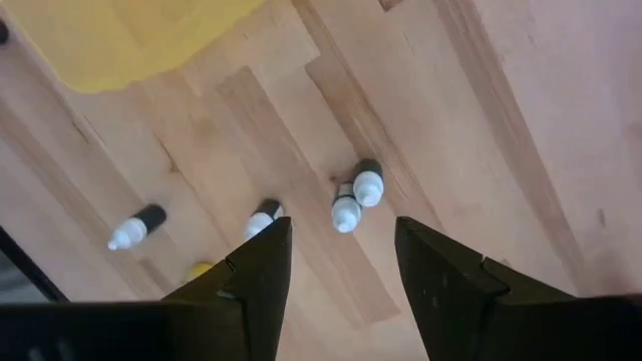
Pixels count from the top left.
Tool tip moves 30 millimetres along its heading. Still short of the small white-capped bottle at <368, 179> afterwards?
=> Yes.
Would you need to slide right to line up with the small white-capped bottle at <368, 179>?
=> Yes.
